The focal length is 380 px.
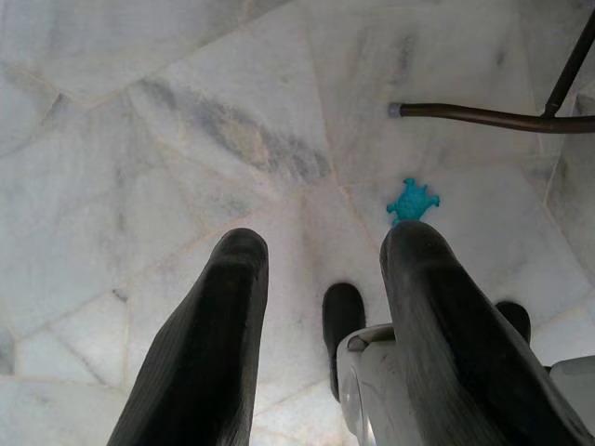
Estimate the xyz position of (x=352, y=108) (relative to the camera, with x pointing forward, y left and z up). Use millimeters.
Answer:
(647, -89, 193)

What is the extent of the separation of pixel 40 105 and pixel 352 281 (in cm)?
64.5

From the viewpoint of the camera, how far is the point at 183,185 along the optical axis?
0.65 m

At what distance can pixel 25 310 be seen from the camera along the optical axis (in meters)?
0.65

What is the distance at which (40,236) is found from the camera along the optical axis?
66.5 centimetres

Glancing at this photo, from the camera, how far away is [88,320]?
2.110ft

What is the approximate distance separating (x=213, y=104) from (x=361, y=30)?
0.939 ft

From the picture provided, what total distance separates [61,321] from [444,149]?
71.2 cm

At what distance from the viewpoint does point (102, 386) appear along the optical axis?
629 mm

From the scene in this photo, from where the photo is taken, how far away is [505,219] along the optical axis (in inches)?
24.60

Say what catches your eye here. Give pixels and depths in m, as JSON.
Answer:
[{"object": "grey marble floor", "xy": [140, 140], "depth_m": 0.671}, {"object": "small turquoise toy", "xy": [411, 200], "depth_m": 0.628}]

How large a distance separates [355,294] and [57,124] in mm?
611

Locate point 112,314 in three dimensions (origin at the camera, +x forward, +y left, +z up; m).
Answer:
(0.641, 0.318, -0.157)

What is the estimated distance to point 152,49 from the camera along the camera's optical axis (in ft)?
2.24

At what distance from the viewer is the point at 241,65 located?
2.177 ft
